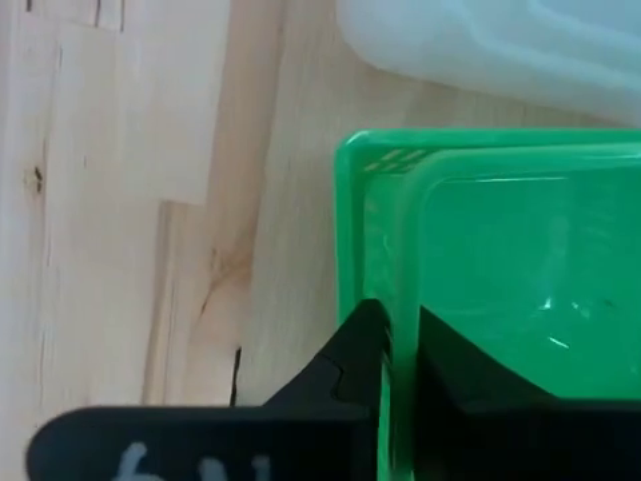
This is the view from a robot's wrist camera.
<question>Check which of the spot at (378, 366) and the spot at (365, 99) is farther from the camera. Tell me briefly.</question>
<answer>It's the spot at (365, 99).</answer>
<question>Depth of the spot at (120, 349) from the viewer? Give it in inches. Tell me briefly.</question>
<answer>The depth is 8.7 inches.</answer>
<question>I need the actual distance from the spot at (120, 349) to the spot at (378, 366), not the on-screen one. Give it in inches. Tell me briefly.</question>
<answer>About 7.4 inches.</answer>
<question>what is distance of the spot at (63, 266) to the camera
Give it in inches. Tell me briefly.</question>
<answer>Roughly 8.3 inches from the viewpoint.</answer>
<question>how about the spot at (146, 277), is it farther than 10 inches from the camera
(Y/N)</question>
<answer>N.</answer>
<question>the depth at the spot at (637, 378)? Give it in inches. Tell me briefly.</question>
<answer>I'd estimate 7.7 inches.</answer>
